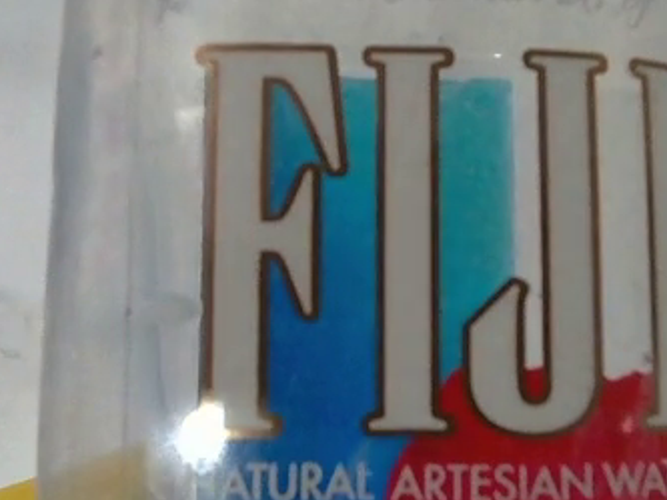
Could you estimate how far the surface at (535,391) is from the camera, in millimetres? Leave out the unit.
52
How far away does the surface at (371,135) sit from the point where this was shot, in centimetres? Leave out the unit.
5.3
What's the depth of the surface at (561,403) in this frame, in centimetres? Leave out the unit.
5.2
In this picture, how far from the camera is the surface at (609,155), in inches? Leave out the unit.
2.1
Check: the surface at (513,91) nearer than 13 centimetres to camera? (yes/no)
Yes
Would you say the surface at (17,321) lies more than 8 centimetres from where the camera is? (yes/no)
Yes
